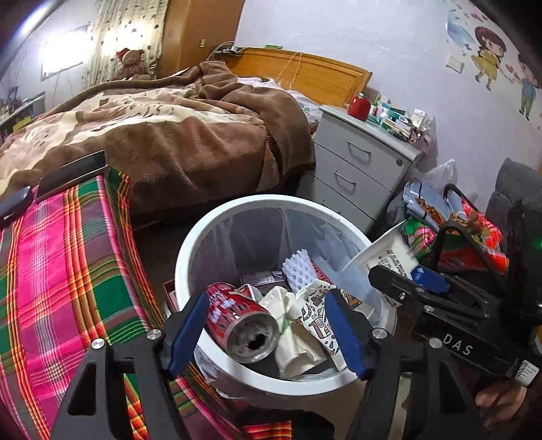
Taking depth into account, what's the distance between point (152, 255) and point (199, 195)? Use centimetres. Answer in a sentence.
Point (152, 255) and point (199, 195) are 23.1 cm apart.
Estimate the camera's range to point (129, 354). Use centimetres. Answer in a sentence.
The camera sees point (129, 354) at a depth of 6.0 cm.
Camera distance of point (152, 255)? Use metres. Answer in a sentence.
The z-distance from the camera to point (152, 255) is 0.555 m.
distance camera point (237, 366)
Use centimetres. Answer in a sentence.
Relative to the camera, point (237, 366) sits at a depth of 13.2 cm.
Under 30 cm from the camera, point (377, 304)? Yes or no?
Yes.
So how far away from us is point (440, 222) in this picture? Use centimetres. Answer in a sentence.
The estimated depth of point (440, 222) from the camera is 36.7 cm.
